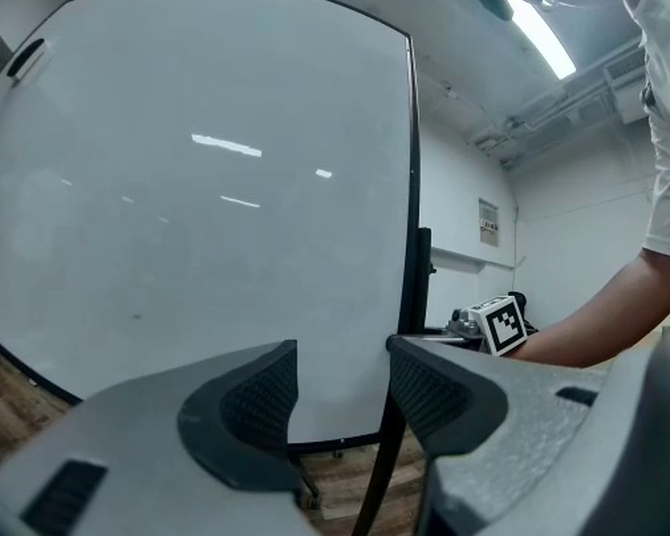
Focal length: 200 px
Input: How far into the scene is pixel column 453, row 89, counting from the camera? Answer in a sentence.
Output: From where the picture was taken, pixel column 453, row 89 is about 1.47 m away.
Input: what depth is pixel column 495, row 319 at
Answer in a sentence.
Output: Along the camera's viewing axis, pixel column 495, row 319 is 0.21 m out.
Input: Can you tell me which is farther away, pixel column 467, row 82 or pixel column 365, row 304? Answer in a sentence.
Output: Checking pixel column 467, row 82 against pixel column 365, row 304, the farther from the camera turns out to be pixel column 467, row 82.
